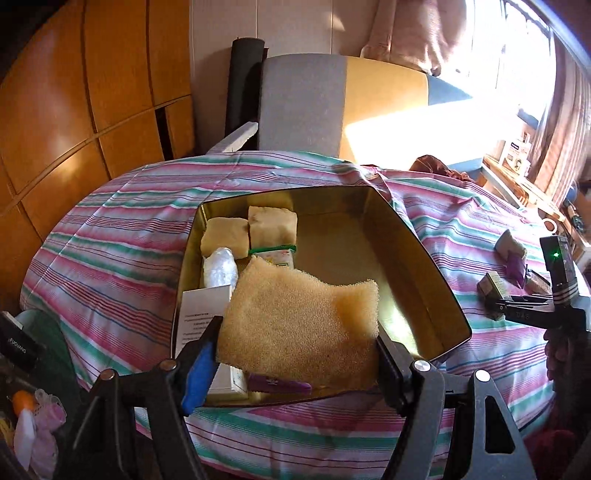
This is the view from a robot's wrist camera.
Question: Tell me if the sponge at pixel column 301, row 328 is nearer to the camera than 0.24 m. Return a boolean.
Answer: true

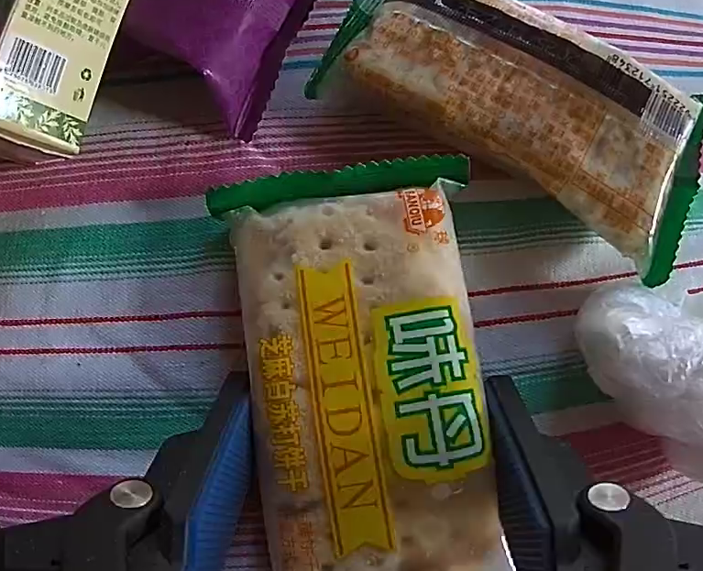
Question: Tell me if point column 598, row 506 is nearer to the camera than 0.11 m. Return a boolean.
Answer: true

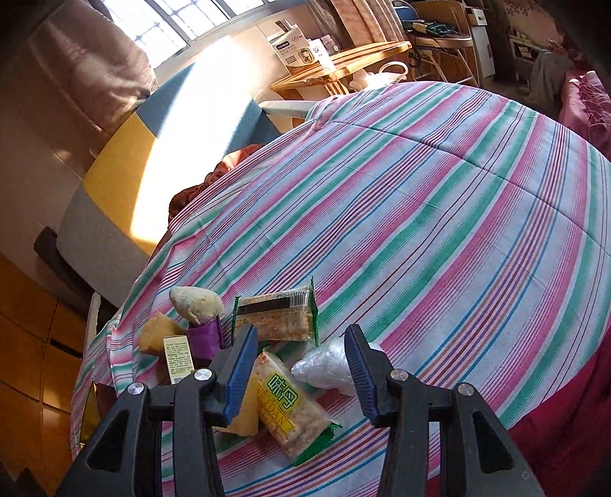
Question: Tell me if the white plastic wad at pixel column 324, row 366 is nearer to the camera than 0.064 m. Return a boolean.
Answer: false

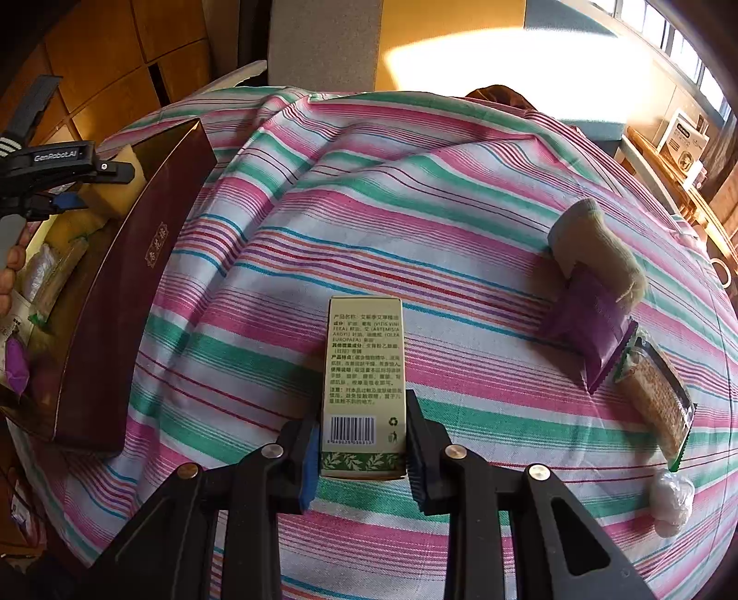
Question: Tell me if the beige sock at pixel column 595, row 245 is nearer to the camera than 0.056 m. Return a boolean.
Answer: false

